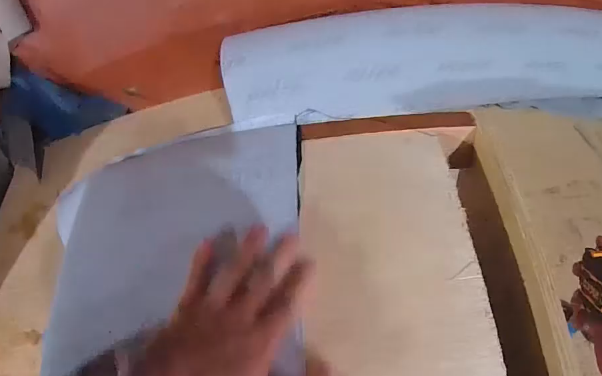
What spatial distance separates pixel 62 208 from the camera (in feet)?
1.252

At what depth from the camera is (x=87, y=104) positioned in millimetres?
1183

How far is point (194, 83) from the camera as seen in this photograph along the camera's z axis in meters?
1.152

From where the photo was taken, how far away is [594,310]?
0.301 m

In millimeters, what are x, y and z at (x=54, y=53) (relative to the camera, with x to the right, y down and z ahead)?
(-752, -446, 1043)

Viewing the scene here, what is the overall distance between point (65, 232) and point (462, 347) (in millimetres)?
358

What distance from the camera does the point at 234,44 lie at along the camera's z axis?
92.4cm

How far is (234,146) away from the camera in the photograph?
1.183 feet

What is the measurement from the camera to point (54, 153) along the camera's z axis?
122.0 centimetres

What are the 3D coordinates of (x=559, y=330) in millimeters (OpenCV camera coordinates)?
(170, 88, 219)

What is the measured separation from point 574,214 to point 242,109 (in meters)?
0.780

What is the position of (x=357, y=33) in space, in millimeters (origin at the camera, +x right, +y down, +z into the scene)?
(119, -356, 880)

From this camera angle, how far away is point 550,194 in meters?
0.772

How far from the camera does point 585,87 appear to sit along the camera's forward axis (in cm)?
86.8
